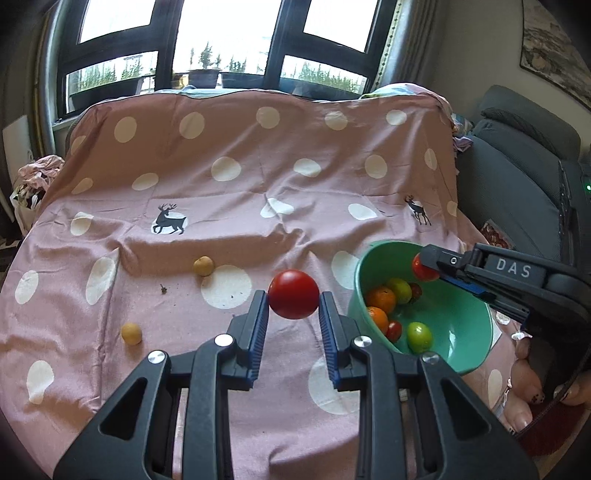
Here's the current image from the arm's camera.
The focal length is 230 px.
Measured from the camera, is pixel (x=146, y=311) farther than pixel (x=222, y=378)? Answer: yes
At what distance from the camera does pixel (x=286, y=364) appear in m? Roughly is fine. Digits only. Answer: 0.21
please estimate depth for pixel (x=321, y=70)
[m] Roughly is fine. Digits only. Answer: 1.09
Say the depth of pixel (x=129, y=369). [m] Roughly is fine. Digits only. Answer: 0.16
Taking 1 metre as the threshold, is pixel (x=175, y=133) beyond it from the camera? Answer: no
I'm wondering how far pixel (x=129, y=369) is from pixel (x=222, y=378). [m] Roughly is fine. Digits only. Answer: 0.21
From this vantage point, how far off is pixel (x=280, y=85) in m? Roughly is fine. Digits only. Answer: 1.06
